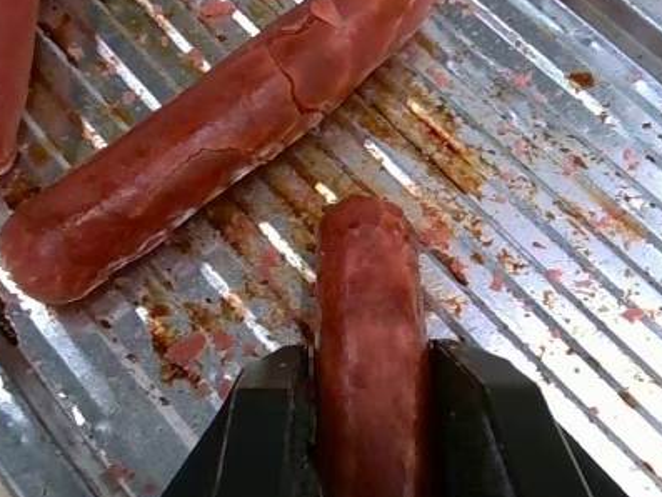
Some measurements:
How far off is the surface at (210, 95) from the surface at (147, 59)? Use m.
0.033 m

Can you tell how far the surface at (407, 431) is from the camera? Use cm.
8.3 cm

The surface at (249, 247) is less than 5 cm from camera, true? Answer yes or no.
no

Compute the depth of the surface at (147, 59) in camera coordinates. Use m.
0.137 m

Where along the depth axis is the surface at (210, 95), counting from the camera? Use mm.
112 mm

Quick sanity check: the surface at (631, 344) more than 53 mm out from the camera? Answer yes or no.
yes

